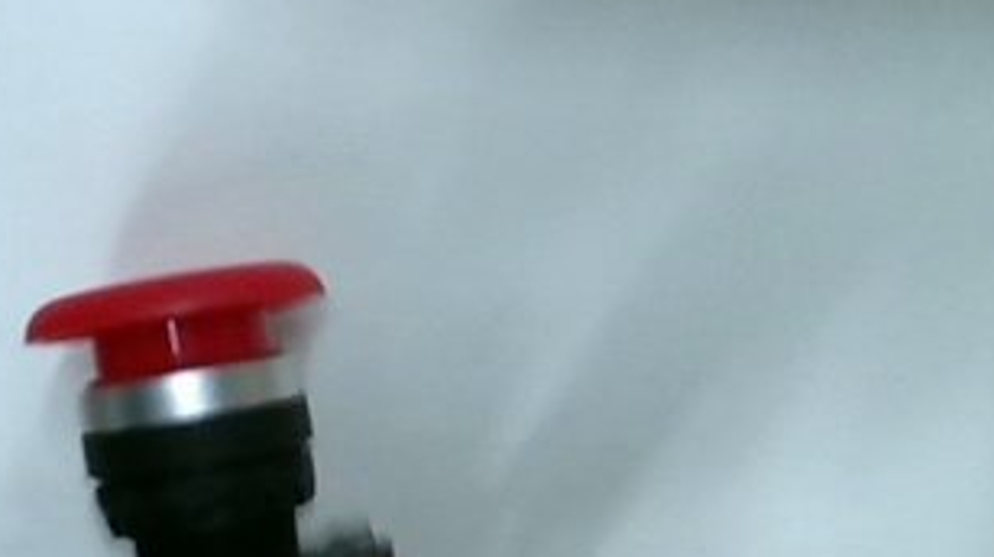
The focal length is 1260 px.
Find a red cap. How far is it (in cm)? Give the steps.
Pixel: (182, 322)
Opposite edges: (169, 277), (184, 366)
Size in the image = √((184 − 169)² + (366 − 277)²) = 90 px
Actual size ≈ 1.1 cm
Depth = focal length × actual size / size in the image = 1260 × 1.1 / 90 = 15.4 cm
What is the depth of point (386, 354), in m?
0.184
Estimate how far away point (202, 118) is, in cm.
17.7
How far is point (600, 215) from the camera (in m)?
0.182
